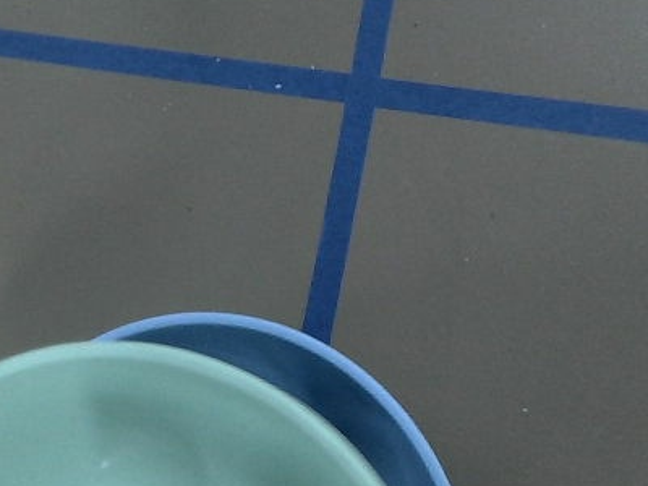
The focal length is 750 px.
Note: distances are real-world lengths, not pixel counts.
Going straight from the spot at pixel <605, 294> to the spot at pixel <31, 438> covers 16.5 centimetres.
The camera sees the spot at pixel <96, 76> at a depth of 27.1 centimetres.
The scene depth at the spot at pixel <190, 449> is 19.6 centimetres.
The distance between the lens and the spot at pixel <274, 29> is 25.7 centimetres.
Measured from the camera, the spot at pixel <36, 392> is 18.7 centimetres away.
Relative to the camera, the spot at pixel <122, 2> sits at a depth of 27.2 centimetres.
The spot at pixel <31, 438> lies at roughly 19.3 centimetres from the camera.
